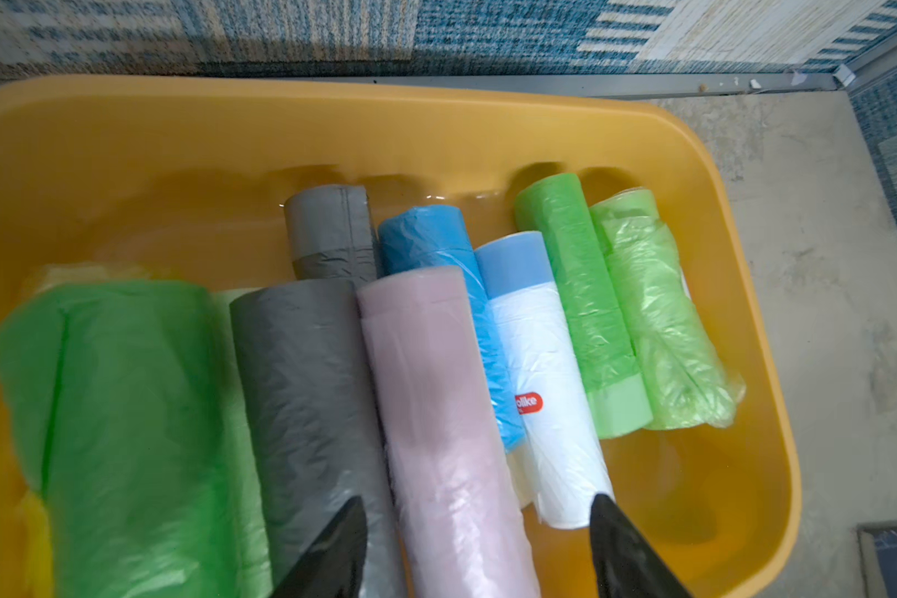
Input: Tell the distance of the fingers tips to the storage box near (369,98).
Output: approx. 15.1 cm
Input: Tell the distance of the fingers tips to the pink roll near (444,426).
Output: approx. 4.2 cm
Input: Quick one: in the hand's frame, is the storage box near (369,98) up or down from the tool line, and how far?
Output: up 8.8 cm
